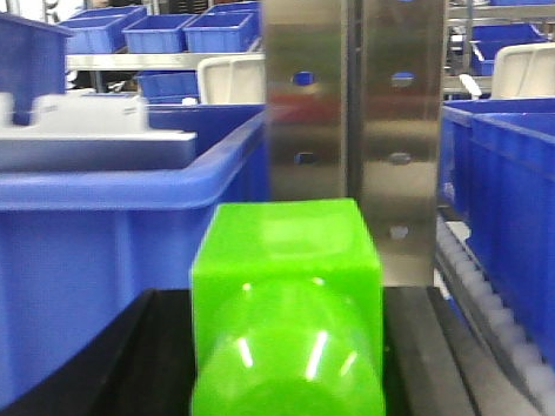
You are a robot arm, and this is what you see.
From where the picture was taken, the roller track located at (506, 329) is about 49 cm away.
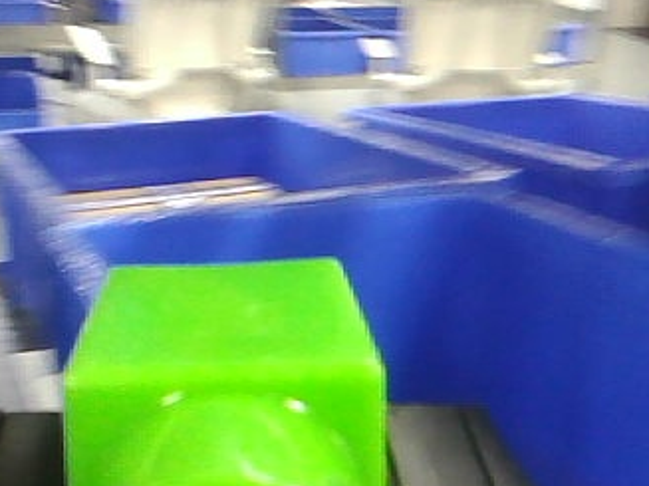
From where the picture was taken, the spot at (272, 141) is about 110 cm away.
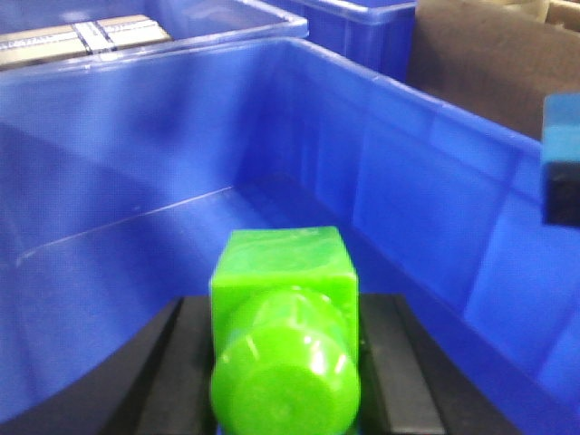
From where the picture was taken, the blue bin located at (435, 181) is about 33 cm away.
